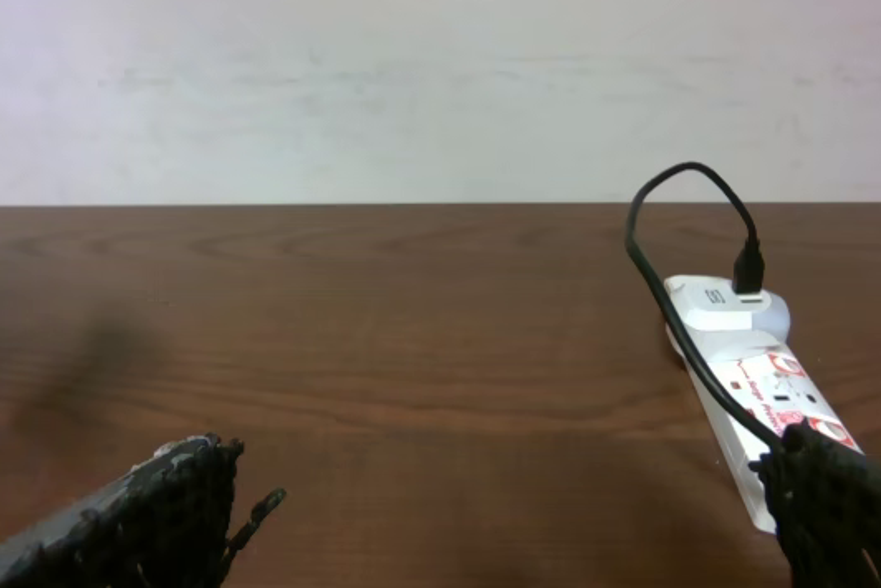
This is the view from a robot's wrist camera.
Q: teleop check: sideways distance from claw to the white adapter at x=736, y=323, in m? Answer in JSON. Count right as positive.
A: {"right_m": 0.150}
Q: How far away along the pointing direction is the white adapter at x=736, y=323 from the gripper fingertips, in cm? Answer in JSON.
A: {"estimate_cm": 22.1}
